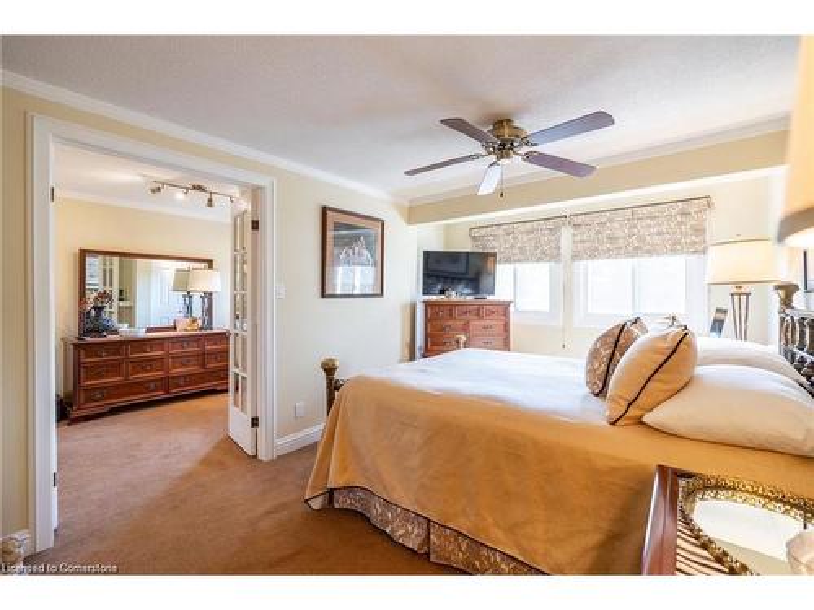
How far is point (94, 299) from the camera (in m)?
3.947
